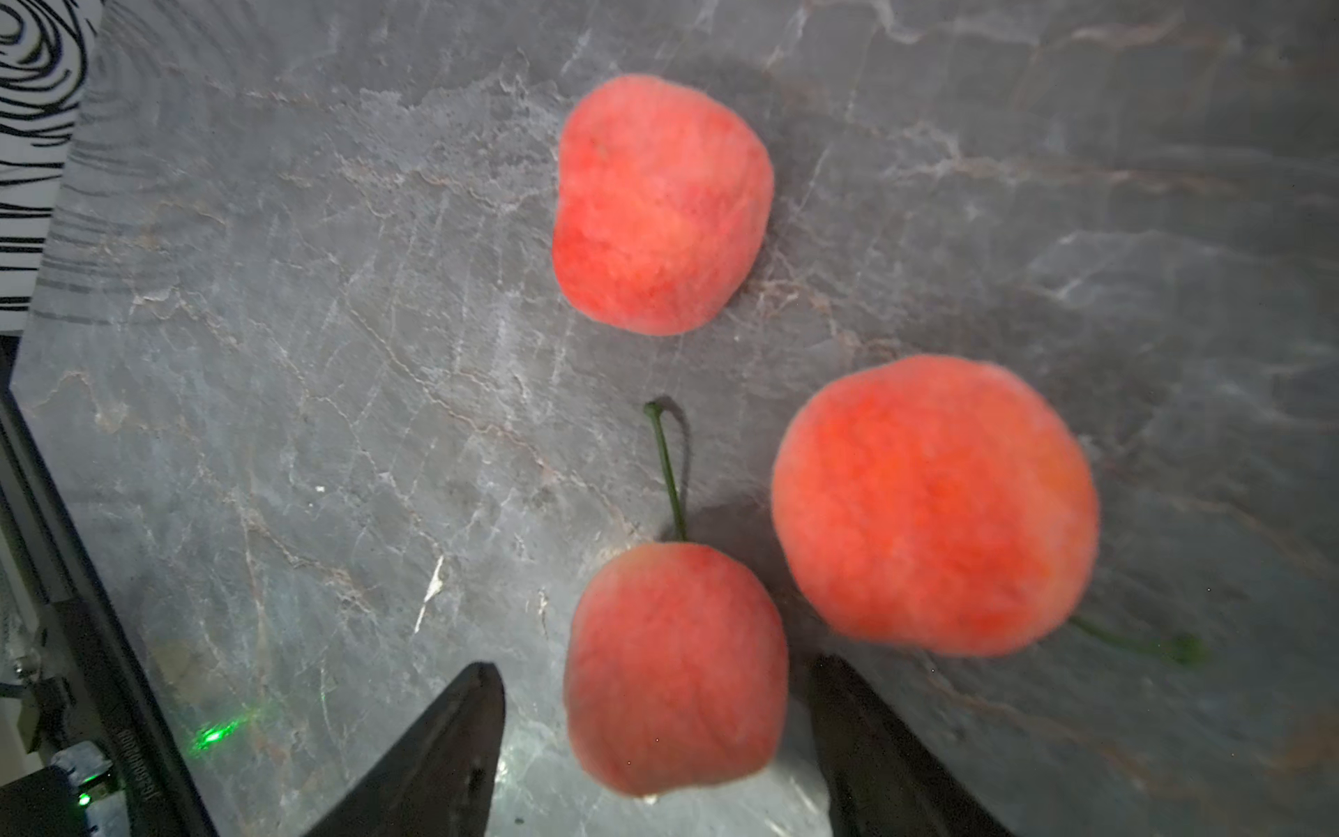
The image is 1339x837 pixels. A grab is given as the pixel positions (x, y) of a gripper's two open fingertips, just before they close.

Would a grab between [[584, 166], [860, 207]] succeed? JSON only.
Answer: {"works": true}

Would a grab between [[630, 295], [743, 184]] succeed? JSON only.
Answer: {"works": false, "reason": "too_narrow"}

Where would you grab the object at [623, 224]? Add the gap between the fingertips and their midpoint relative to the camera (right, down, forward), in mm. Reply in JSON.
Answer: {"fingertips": [[592, 365], [803, 107]], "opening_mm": 65, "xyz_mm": [7, -33, 100]}

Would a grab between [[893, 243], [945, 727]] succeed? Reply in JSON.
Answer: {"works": true}

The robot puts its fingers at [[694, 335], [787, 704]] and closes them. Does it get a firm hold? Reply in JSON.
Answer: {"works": false, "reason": "slips"}

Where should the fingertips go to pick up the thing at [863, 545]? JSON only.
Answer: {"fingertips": [[864, 317], [937, 659]]}

